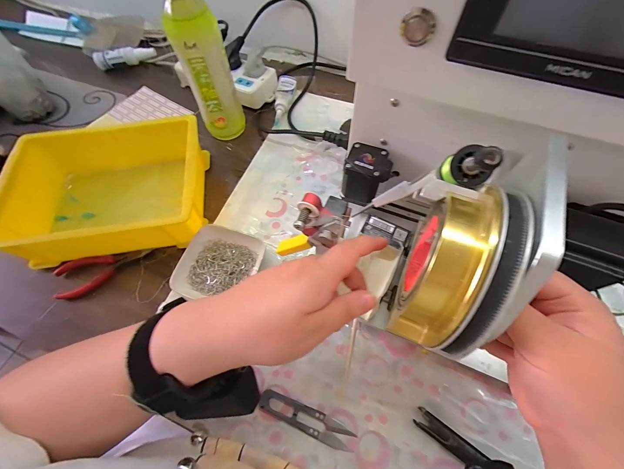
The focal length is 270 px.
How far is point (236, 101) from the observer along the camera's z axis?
1.390ft

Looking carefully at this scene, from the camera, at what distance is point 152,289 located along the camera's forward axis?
35.3cm

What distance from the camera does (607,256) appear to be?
0.233 metres

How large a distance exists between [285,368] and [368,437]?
4.26 inches

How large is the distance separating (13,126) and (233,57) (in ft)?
1.579

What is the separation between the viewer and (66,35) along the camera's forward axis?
631 millimetres

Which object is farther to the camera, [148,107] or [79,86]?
[79,86]

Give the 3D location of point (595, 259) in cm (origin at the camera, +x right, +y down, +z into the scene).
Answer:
(24.9, 2.2, 23.9)

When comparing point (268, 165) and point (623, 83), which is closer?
point (623, 83)

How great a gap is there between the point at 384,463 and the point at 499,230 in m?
0.259

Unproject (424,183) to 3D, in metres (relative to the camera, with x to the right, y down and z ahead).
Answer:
(0.080, -0.036, 0.194)

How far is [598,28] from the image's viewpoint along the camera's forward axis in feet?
1.282

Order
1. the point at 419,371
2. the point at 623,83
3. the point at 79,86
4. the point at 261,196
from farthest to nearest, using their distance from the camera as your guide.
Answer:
the point at 79,86
the point at 261,196
the point at 419,371
the point at 623,83

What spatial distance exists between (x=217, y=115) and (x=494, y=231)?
0.414 metres

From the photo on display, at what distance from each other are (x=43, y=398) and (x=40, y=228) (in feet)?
0.937

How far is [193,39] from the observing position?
0.334 m

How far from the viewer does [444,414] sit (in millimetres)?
283

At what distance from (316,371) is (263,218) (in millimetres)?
212

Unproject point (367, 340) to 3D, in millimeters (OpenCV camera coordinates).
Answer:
(63, 121, 311)

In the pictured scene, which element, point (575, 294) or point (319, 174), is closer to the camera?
point (575, 294)

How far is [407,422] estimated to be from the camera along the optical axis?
28.2 cm

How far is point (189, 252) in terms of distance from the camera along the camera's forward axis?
0.353 meters

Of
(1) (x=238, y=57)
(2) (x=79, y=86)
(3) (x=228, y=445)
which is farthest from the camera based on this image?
(2) (x=79, y=86)
